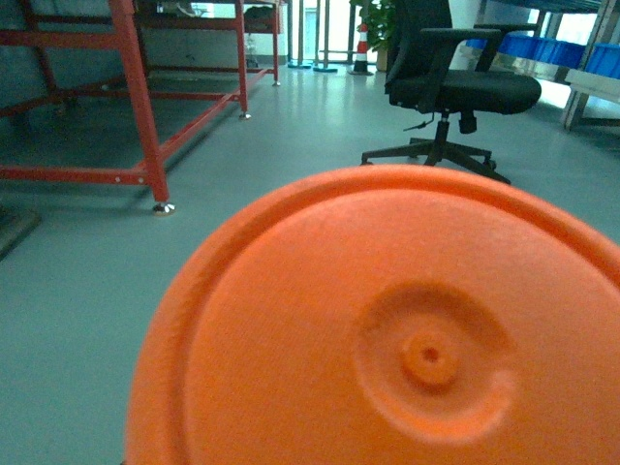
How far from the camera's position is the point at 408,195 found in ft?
0.339

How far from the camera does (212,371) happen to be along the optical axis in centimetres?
8.5

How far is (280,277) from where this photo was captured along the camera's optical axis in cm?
9.3

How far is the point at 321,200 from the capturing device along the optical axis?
0.104 meters

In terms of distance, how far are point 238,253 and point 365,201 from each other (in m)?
0.035

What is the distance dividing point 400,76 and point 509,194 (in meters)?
1.529

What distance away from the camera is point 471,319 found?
86 mm

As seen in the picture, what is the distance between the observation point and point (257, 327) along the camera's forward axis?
0.088 m

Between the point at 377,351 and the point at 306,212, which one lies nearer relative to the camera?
the point at 377,351

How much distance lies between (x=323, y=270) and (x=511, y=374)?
0.046 m

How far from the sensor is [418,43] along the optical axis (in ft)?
4.671

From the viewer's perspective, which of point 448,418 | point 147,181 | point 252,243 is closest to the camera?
point 448,418

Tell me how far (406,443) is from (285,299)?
3.9 cm

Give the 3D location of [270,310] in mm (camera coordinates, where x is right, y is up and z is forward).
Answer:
(-11, -16, 89)

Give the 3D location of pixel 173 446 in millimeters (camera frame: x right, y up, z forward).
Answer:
(-29, -41, 78)

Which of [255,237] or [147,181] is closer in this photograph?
[255,237]

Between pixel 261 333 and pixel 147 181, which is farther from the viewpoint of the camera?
pixel 147 181

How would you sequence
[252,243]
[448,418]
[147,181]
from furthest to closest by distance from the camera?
[147,181], [252,243], [448,418]

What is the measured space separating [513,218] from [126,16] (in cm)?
128.6

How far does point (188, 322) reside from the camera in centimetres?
9.0

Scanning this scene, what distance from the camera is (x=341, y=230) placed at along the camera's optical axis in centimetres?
9.8

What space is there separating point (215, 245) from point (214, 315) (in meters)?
0.018

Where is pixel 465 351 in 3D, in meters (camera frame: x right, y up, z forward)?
(0.031, -0.023, 0.083)
